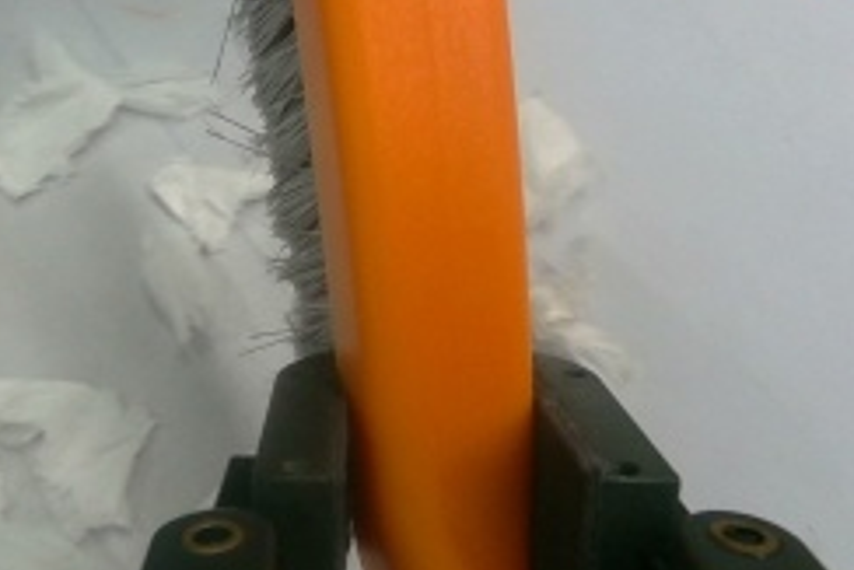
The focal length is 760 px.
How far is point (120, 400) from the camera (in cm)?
22.1
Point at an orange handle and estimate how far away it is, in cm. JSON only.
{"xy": [404, 15], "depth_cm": 8.0}
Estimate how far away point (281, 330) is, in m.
0.236
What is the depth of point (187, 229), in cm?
24.8
